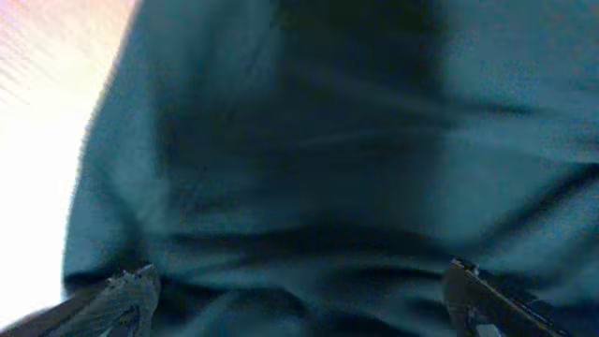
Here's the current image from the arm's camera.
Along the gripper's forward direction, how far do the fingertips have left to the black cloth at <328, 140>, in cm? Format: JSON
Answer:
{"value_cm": 9.4}
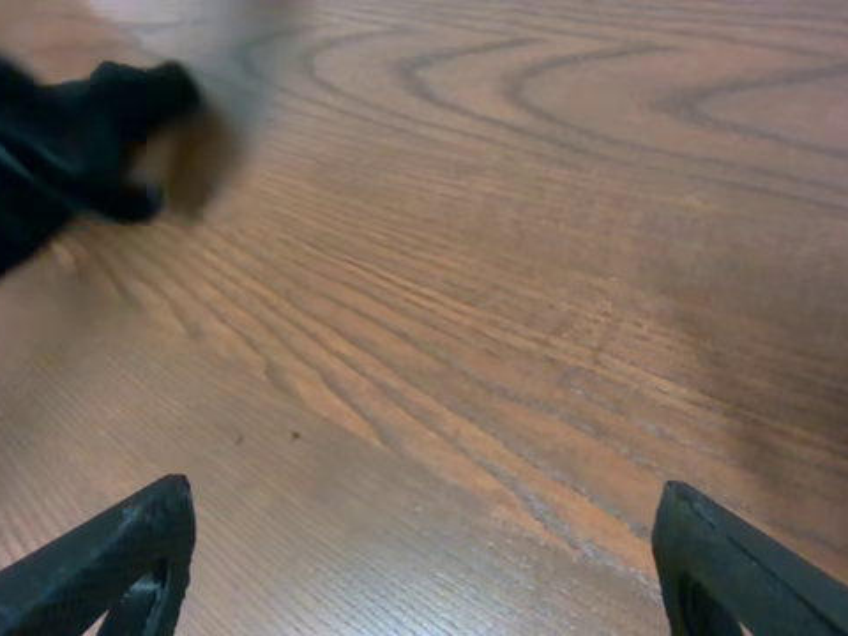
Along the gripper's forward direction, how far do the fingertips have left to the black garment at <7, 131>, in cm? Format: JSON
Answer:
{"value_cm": 33.0}
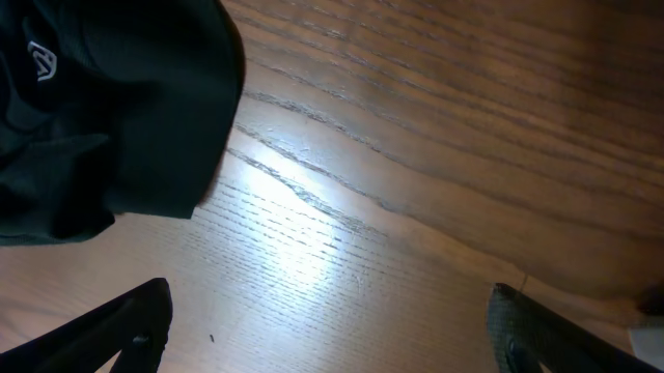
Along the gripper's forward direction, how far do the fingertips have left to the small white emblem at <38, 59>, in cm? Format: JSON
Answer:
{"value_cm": 8.0}
